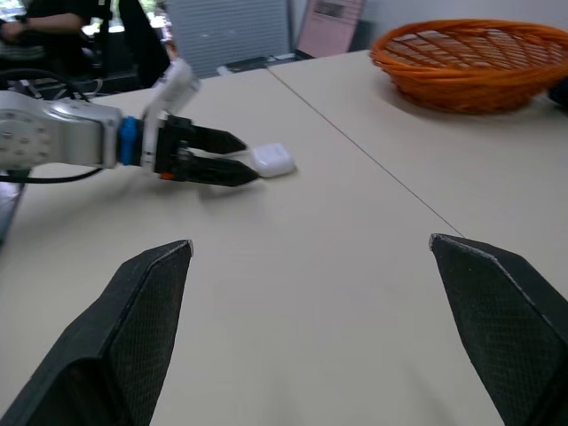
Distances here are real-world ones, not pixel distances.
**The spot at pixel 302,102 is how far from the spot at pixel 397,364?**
17.3 inches

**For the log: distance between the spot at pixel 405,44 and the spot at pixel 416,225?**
17.4 inches

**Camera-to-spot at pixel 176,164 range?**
13.4 inches

